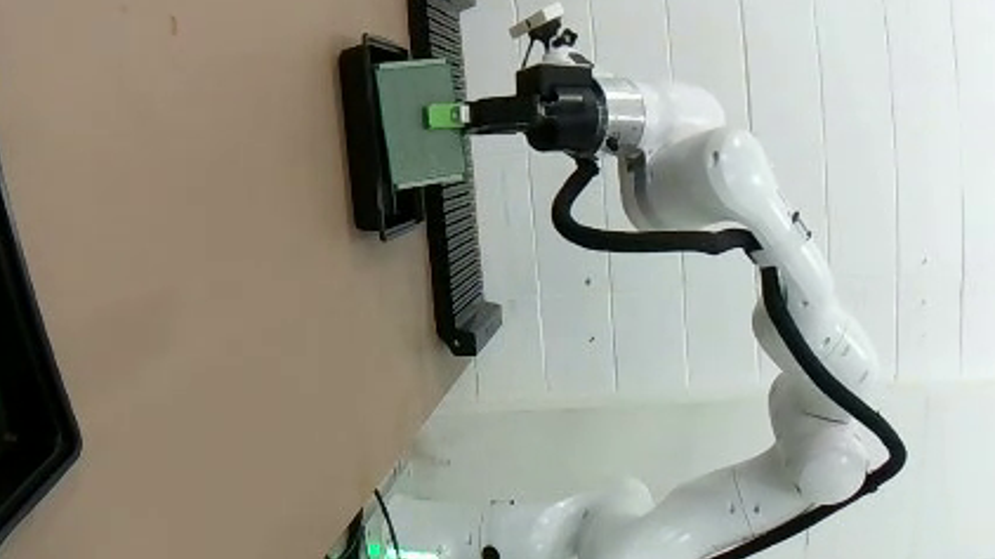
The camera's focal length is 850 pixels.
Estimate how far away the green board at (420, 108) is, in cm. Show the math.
Actual size ≈ 11.9 cm
Edges: (413, 63), (432, 182)
Apparent size = √((432 - 413)² + (182 - 63)²) = 121 px
Depth = focal length · actual size / apparent size = 850 · 11.9 / 121 = 83.6 cm
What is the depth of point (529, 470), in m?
2.329
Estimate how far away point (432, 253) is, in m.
1.012
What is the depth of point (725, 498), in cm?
111.9
